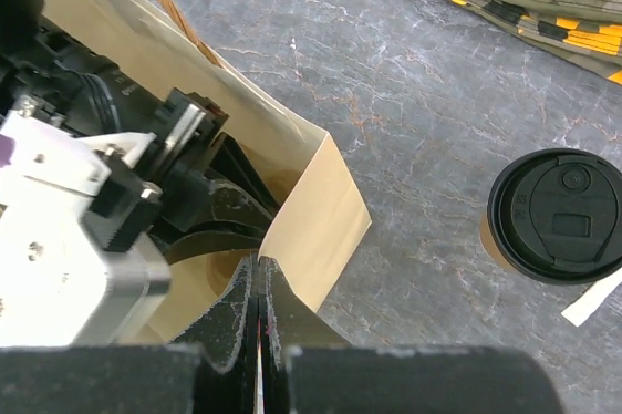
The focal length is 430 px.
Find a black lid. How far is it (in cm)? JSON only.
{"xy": [553, 211], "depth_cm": 26.9}
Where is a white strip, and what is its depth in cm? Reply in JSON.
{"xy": [579, 311], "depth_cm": 34.6}
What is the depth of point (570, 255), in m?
0.263
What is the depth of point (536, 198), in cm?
27.2
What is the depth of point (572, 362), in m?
0.341
